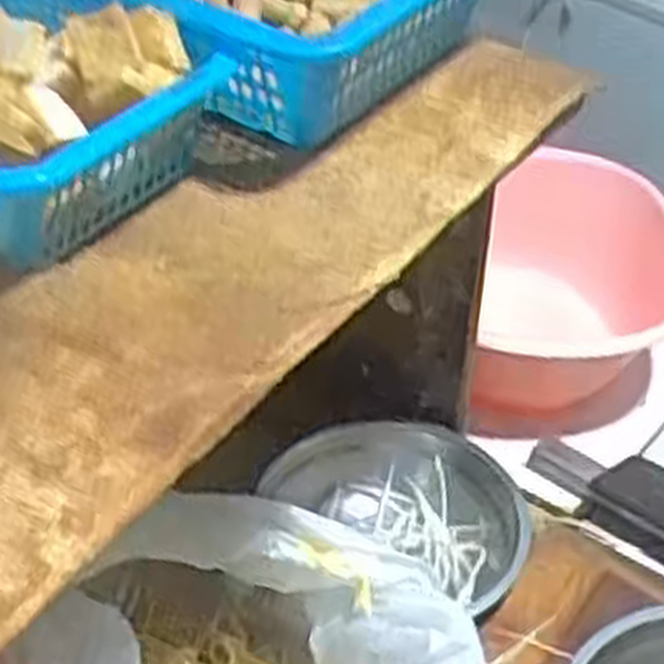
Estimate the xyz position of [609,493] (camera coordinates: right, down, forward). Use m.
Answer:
(0.197, 0.115, 0.856)

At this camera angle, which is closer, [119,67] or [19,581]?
[19,581]

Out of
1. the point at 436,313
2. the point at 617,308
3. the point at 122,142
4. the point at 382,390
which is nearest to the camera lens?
the point at 122,142

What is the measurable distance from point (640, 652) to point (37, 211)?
42.5cm

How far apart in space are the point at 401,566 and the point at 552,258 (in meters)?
0.420

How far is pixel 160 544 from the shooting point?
65.9 centimetres

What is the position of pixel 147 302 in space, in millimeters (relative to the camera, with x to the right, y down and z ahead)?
(-75, -12, 497)

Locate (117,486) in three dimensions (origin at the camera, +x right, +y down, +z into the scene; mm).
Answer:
(-74, 54, 420)

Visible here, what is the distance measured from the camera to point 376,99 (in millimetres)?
624

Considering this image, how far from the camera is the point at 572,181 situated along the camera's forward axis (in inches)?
38.64

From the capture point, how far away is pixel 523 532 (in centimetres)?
82.7

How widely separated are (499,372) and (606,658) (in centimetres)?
26.1

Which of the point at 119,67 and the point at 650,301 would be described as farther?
the point at 650,301

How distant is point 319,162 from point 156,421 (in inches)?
7.67

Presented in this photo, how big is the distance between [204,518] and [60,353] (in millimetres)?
214

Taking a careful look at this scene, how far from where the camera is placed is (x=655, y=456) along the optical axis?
3.009ft

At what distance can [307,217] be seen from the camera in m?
0.561

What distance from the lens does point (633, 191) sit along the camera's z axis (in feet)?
3.206

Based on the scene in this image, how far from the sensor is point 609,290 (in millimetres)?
1000

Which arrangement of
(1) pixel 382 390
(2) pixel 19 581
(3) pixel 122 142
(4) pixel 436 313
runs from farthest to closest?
(1) pixel 382 390 > (4) pixel 436 313 > (3) pixel 122 142 > (2) pixel 19 581

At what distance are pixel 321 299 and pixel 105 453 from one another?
0.118 m

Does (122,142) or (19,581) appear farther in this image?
(122,142)

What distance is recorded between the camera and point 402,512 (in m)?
0.846
